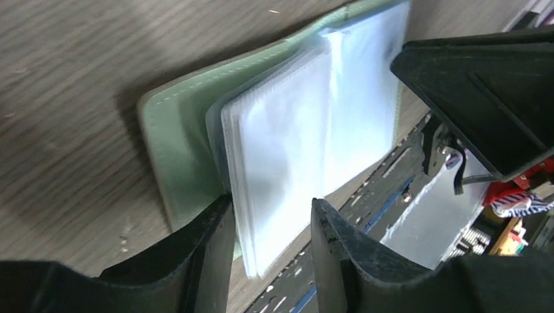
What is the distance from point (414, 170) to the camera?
33.0 cm

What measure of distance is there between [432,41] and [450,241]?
0.605 meters

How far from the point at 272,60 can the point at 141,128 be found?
53 millimetres

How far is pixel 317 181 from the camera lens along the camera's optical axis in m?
0.186

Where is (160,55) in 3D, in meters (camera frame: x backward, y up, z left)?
(-0.109, 0.030, 0.035)

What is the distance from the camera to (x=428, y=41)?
0.189 m

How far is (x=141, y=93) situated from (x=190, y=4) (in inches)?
1.20

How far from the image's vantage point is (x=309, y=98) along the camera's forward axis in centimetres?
15.0

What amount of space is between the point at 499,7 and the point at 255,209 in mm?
289

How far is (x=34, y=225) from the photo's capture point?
0.104m

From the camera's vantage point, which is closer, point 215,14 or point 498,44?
point 215,14

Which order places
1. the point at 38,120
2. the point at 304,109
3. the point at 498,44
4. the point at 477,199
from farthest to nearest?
the point at 477,199 → the point at 498,44 → the point at 304,109 → the point at 38,120

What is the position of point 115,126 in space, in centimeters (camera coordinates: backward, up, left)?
(-10.8, 0.9, 4.8)

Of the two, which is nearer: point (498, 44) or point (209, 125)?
point (209, 125)

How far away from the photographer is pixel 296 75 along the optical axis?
13.7cm

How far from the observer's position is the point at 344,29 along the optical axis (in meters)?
0.155

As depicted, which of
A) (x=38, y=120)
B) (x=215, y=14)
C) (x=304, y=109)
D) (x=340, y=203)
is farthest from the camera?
(x=340, y=203)

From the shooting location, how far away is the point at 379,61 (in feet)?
0.603

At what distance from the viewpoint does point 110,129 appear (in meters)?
0.108

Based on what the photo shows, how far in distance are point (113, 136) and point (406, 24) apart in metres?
0.167

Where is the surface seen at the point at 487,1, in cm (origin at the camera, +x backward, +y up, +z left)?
(-27.7, 11.9, -16.2)

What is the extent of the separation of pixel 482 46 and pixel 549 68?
29mm

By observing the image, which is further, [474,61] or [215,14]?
[474,61]
